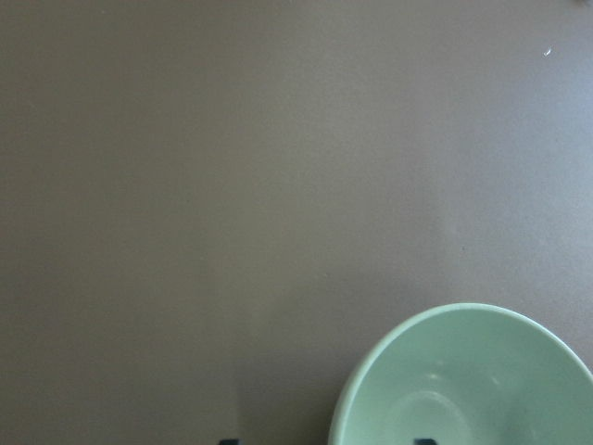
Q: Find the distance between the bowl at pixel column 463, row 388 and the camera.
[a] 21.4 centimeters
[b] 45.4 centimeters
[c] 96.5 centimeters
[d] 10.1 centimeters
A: [a]
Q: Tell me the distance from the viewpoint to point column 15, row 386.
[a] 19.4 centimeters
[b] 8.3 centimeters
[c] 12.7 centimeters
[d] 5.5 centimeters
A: [a]
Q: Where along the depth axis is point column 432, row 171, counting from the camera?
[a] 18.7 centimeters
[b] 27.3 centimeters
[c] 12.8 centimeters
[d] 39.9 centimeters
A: [b]
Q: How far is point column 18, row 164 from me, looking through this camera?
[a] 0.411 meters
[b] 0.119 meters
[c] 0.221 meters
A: [c]
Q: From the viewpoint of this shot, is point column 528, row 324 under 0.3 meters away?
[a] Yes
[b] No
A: [a]
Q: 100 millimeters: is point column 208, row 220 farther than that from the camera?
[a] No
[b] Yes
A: [b]
